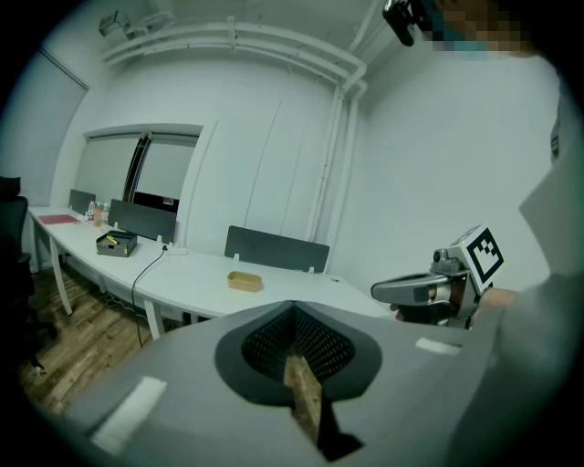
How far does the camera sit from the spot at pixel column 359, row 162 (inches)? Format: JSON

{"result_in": 48.6}

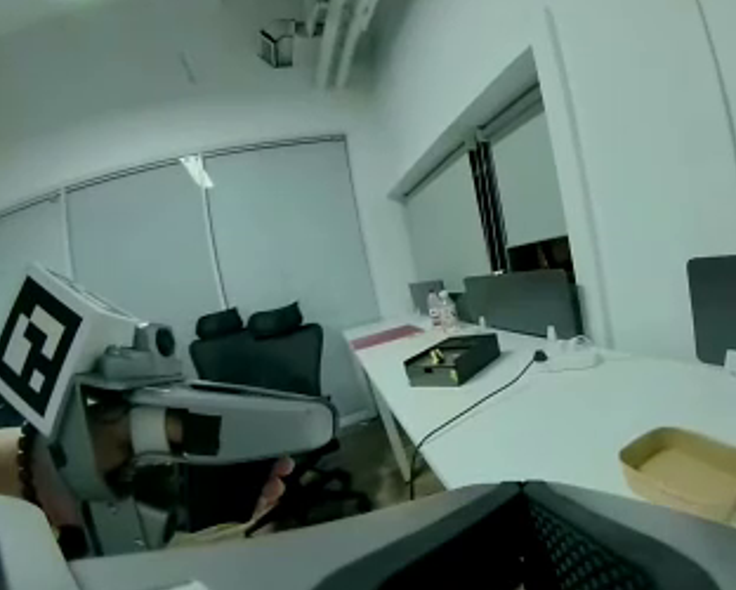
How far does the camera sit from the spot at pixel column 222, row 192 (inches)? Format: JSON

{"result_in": 117.7}

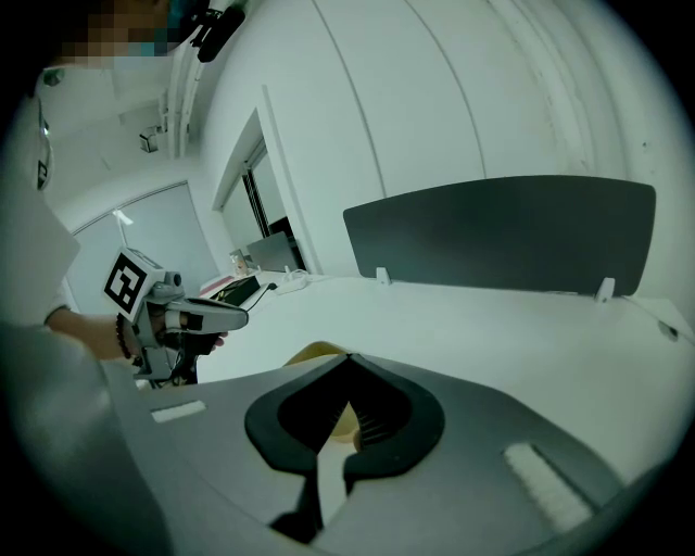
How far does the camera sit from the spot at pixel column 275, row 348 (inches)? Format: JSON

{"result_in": 14.9}

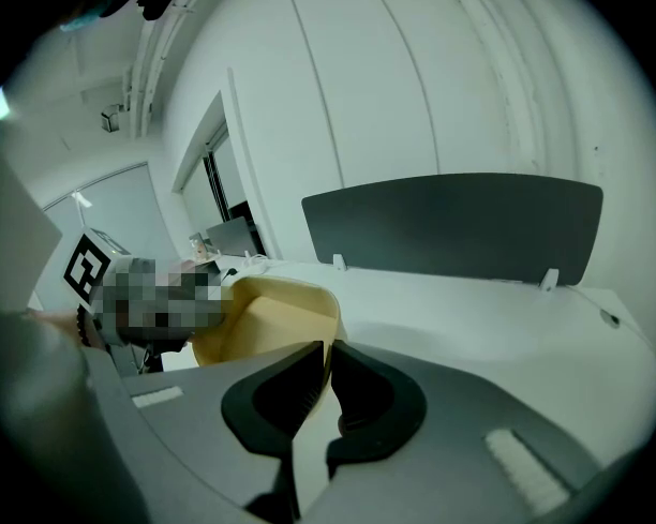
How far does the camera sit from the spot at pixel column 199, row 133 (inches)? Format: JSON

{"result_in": 34.1}

